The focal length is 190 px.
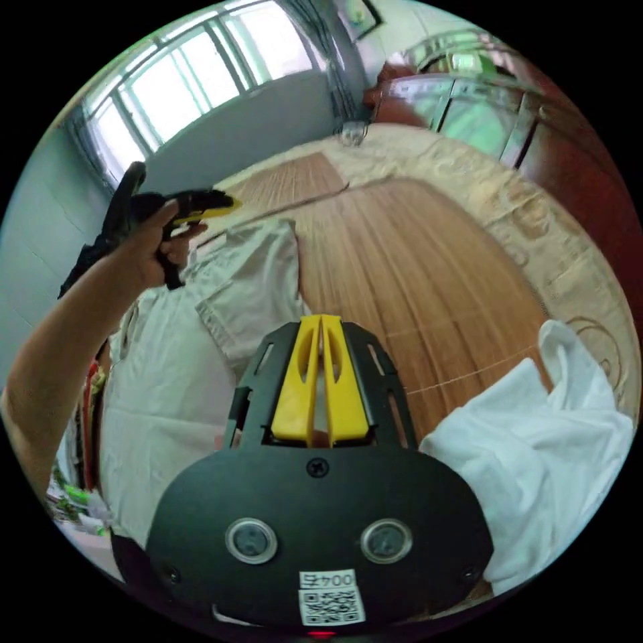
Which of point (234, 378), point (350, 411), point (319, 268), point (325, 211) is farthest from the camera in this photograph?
point (325, 211)

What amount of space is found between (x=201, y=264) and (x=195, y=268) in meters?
0.02

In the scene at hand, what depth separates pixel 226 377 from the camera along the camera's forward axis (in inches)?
8.55

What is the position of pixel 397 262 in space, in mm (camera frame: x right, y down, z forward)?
(102, -89, 241)

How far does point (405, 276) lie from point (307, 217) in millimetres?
254

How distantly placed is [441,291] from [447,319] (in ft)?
0.13

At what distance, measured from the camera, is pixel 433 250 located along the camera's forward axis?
0.23 meters

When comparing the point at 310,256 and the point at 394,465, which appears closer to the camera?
the point at 394,465

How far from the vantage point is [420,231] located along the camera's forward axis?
25.8 cm

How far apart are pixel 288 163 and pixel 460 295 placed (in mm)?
960

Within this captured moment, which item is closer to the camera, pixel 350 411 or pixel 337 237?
pixel 350 411

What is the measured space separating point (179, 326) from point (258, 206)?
392 millimetres

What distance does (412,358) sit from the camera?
17.9 cm

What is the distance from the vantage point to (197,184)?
49.26 inches

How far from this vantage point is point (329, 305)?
0.24 meters

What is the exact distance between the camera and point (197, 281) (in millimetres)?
344

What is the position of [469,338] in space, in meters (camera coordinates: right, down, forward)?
(0.158, 0.013, 0.167)

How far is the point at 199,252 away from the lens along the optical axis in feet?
1.35

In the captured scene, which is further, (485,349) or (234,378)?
(234,378)

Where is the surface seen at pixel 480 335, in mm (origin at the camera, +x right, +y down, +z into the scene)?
(173, 9, 164)

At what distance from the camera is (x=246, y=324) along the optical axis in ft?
0.82

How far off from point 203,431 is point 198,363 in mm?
101

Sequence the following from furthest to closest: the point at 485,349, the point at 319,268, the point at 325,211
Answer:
the point at 325,211 > the point at 319,268 > the point at 485,349
